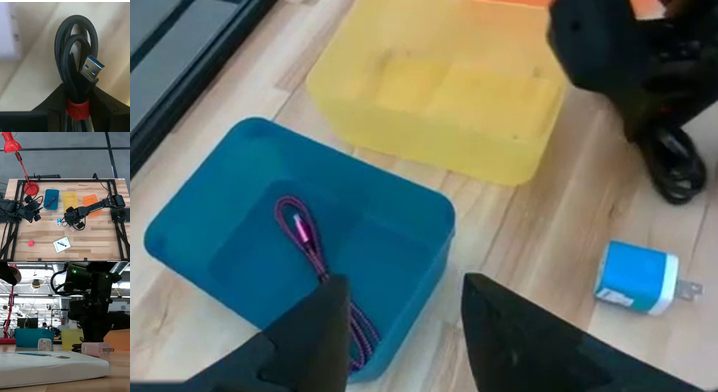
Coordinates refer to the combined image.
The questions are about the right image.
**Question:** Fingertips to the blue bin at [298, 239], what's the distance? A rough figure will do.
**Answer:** 26 centimetres, roughly.

